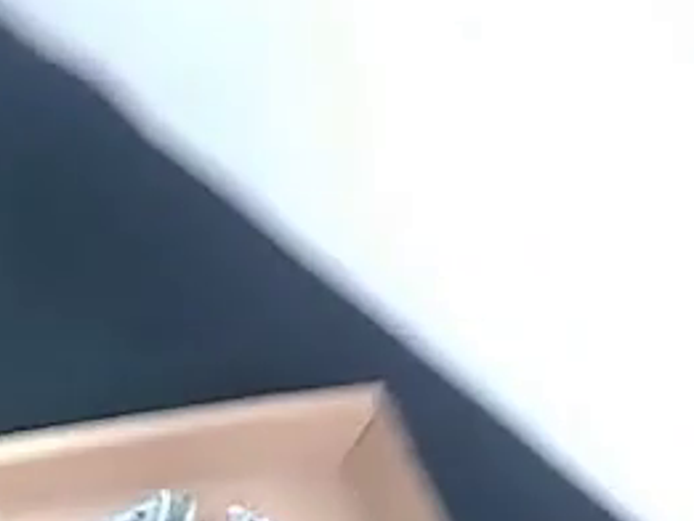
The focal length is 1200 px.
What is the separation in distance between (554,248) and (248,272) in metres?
0.146

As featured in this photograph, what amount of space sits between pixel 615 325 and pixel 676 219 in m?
0.057

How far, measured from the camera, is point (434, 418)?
565mm

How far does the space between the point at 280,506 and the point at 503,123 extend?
18.7 centimetres

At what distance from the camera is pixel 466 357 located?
22.72 inches

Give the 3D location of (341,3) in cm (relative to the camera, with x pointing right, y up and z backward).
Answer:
(-0.3, 11.2, -53.9)

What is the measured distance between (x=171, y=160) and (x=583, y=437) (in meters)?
0.242

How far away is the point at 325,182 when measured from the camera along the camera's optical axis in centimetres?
57.9

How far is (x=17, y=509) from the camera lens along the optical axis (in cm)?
42.7

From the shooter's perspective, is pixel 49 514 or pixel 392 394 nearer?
pixel 49 514

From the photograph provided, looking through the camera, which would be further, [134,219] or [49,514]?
[134,219]

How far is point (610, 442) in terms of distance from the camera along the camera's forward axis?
21.88 inches

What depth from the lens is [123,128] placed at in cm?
61.4

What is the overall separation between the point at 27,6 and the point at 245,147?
14.0 centimetres

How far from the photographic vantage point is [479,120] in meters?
0.529

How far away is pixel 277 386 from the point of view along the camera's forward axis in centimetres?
54.1

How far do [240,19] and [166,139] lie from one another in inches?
3.18

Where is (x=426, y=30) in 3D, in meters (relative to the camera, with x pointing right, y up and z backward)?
(0.033, 0.097, -0.523)

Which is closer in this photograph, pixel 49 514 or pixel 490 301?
pixel 49 514

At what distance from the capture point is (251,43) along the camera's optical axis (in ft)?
1.866

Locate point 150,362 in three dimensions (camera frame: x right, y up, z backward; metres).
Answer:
(-0.086, -0.045, -0.521)
